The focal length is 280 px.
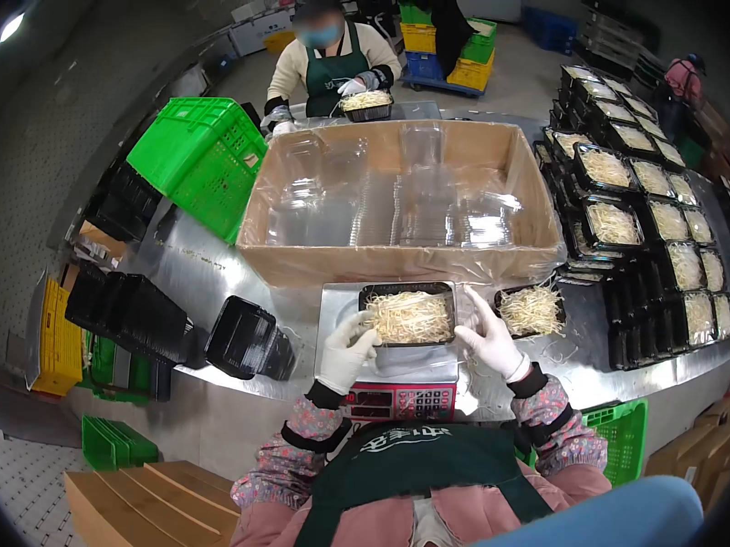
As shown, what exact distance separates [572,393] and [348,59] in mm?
1341

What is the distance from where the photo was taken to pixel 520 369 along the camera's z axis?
0.361m

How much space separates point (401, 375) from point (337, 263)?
0.892 ft

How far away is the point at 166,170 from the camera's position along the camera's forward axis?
0.567m

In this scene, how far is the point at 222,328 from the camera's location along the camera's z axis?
24.48 inches

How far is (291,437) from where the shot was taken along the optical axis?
35.6 centimetres

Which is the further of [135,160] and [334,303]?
[135,160]

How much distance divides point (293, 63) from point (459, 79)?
1969 mm

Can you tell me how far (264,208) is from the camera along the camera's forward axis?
71.8cm

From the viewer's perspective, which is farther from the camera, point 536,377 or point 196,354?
point 196,354

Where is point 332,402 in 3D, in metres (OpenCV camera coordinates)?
(-0.048, 0.195, 0.392)

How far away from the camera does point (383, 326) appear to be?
507mm

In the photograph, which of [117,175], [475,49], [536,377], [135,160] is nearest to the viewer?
[536,377]

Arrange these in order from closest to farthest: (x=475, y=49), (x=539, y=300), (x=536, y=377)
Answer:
(x=536, y=377) → (x=539, y=300) → (x=475, y=49)

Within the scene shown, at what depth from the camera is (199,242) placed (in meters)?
0.918

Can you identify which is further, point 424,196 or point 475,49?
point 475,49

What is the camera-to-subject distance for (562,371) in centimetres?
55.9

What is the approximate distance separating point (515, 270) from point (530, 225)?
0.165 meters

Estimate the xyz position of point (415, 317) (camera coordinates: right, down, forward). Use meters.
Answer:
(0.091, 0.079, 0.497)

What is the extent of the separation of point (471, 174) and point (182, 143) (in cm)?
85.6

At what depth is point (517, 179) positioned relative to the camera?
2.219ft

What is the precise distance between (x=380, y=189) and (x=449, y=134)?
0.974 ft

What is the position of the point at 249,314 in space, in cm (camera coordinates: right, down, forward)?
(-29.6, 10.7, 67.3)
